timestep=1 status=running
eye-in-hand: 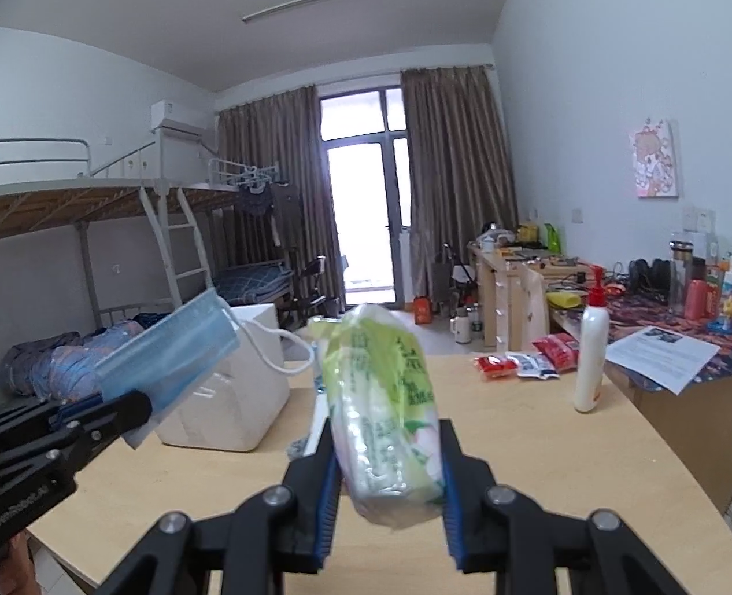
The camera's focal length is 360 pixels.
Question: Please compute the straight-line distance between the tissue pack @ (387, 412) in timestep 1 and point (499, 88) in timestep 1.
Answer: 4.14 m

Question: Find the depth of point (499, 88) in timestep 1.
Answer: 3.20 m

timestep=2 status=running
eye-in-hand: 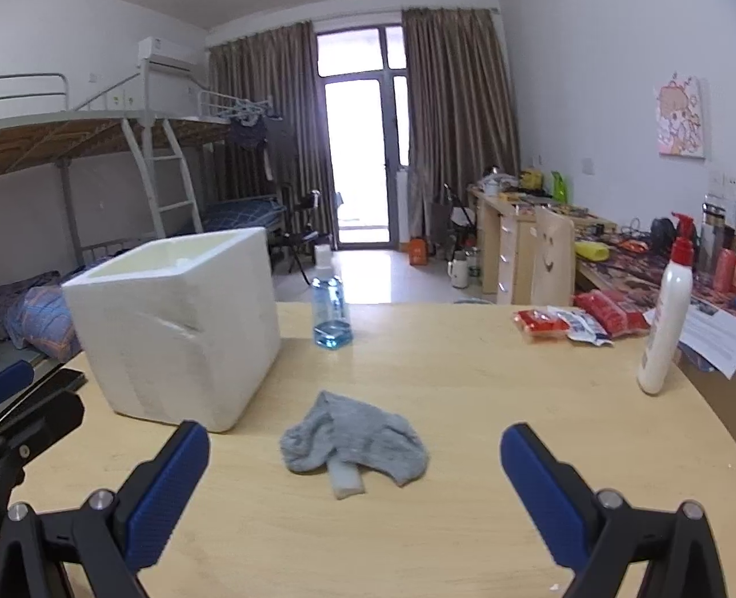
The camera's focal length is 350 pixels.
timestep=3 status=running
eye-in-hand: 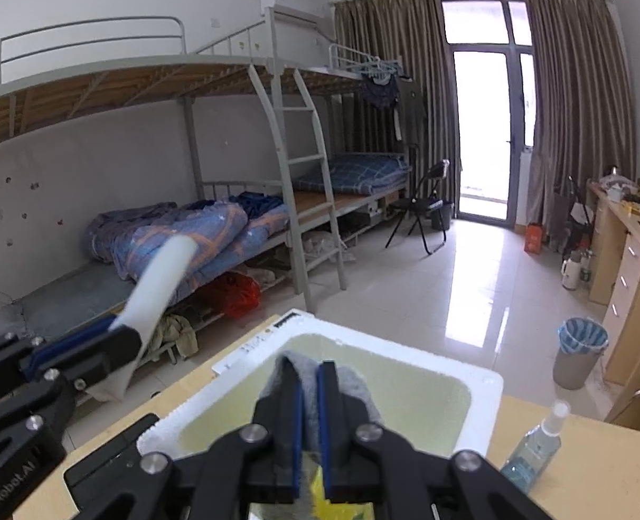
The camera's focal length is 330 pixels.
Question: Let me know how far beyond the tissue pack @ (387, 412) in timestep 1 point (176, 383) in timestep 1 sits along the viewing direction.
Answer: 0.08 m

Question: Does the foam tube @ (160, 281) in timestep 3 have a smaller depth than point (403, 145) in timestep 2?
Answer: yes

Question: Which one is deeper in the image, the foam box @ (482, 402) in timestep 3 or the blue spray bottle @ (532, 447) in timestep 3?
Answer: the blue spray bottle

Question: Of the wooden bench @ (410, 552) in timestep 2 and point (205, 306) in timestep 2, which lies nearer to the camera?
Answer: the wooden bench @ (410, 552) in timestep 2

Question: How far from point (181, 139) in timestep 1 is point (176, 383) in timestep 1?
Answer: 4.11 m

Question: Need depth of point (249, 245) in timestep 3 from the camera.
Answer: 1.64 m

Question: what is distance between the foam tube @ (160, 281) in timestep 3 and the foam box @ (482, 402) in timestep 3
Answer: 0.20 m

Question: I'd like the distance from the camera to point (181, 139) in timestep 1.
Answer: 3.29 m

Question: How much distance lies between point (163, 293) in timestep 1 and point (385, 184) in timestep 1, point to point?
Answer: 2.58 m

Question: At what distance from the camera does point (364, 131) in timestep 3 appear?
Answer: 3.60 m

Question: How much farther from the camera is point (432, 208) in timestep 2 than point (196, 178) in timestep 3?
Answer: 0.88 m

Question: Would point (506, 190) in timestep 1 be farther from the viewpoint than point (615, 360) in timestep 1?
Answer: yes

